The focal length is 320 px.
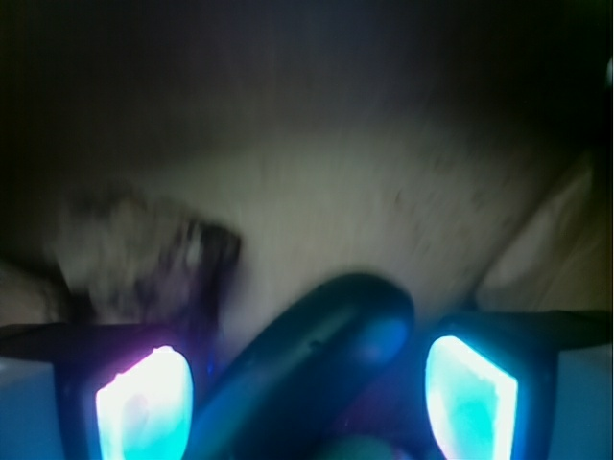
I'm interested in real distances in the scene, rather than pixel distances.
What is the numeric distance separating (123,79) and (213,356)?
0.234ft

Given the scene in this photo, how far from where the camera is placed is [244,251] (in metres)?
0.084

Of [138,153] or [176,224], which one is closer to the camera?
[176,224]

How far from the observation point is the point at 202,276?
0.211 feet

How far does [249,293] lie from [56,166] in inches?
2.57

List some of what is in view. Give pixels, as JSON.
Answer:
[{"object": "plastic pickle", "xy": [317, 355]}]

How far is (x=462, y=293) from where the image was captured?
7.8 centimetres

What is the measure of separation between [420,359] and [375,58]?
0.243 feet

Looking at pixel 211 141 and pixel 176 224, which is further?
pixel 211 141

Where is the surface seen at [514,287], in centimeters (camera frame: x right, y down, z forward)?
(5.7, 1.4, 7.8)

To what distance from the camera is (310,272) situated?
0.082 meters

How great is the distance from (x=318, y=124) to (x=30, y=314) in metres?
0.092

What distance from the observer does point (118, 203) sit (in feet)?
0.207

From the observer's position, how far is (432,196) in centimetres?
8.2

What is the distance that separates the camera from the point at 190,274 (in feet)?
0.198

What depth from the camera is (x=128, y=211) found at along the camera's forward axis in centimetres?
6.2

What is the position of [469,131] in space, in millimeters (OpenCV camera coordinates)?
(48, -28, 82)
